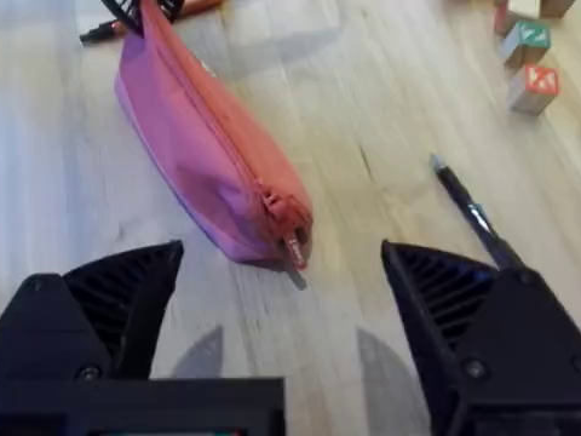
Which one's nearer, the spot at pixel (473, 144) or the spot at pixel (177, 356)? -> In the depth comparison of the spot at pixel (473, 144) and the spot at pixel (177, 356), the closer one is the spot at pixel (177, 356).
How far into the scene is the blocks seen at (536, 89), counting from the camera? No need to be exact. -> The camera is separated from the blocks seen at (536, 89) by 394 mm.
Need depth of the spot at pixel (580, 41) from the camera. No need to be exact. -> The image puts the spot at pixel (580, 41) at a depth of 463 mm.
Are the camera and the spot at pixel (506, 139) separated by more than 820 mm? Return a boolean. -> false
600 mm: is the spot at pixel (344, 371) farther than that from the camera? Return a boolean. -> false
